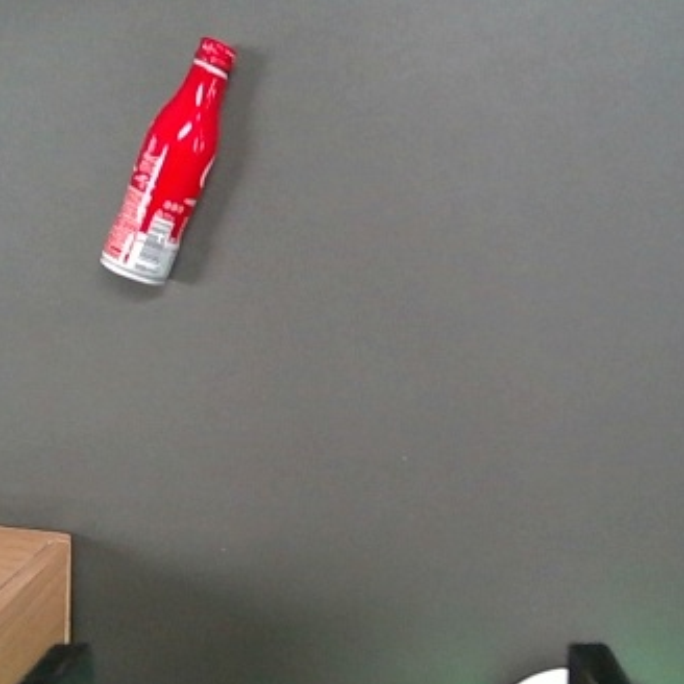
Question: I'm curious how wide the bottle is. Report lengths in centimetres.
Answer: Around 4.9 centimeters.

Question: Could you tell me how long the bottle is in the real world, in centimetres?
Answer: Around 18.5 centimeters.

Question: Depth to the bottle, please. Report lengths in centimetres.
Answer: Around 59.3 centimeters.

